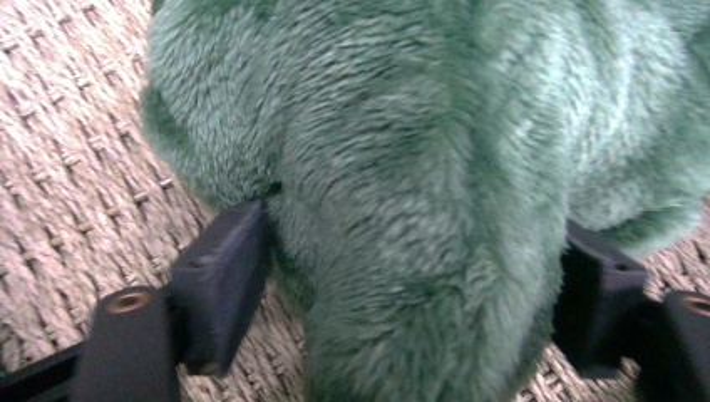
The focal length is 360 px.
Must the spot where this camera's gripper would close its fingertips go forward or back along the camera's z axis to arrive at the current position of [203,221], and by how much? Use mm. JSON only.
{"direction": "forward", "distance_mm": 19}

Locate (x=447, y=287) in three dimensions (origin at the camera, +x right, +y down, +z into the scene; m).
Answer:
(0.016, 0.015, 0.064)

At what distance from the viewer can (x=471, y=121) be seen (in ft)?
0.22

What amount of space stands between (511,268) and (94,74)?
0.520 feet

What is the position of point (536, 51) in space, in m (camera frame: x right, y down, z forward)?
(0.035, -0.029, 0.071)

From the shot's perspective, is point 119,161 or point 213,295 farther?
point 119,161

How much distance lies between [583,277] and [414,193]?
3.8 cm

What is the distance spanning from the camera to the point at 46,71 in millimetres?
137

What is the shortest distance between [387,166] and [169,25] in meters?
0.06

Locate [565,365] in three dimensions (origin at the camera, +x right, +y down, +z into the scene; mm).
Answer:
(76, 60, 131)

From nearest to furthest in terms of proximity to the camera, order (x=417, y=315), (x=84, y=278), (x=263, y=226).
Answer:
(x=417, y=315)
(x=263, y=226)
(x=84, y=278)

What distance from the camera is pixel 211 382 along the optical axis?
128 mm

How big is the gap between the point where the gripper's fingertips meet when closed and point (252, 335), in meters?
0.06

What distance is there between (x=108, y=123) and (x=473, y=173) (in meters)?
0.14

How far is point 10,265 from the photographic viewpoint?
12.8cm

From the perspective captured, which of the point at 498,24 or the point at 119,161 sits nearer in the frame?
the point at 498,24

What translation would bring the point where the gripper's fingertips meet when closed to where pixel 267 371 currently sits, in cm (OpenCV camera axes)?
(-4.1, 5.3, 1.6)

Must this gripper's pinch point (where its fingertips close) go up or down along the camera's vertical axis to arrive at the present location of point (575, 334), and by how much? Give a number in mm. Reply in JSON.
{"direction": "down", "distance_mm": 19}

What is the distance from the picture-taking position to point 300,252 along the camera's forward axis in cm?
8.5

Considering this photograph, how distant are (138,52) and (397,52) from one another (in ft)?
0.39

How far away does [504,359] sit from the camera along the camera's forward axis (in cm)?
6.5

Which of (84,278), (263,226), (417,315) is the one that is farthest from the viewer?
(84,278)

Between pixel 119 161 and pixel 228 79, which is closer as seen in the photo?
pixel 228 79

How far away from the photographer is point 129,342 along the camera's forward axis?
54 mm

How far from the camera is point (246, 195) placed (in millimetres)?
90

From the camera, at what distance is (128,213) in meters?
0.13
